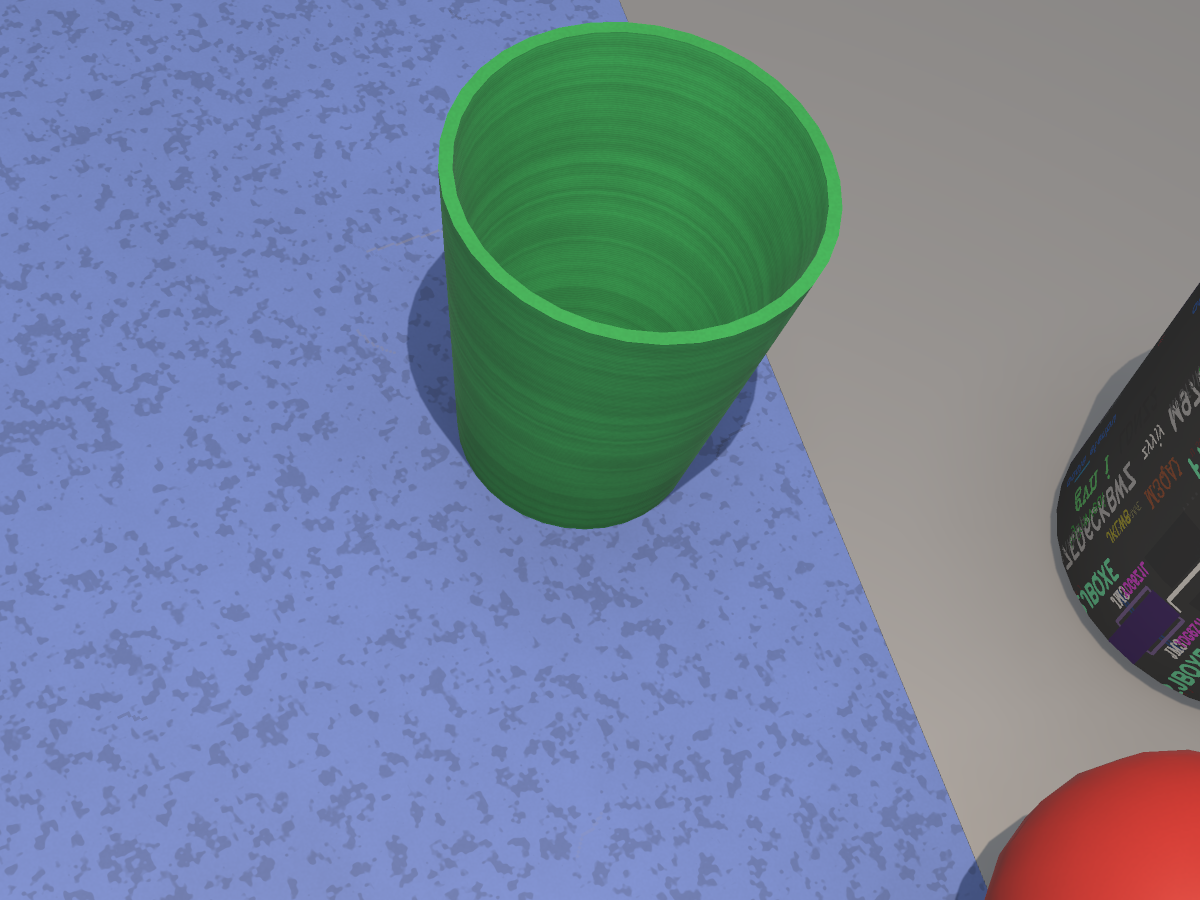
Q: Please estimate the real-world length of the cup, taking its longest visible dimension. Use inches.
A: In the real world, the longest dimension of the cup is about 4.6 inches.
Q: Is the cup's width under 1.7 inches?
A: Nope.
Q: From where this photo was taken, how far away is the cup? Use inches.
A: The cup has a depth from the camera of 18.5 inches.
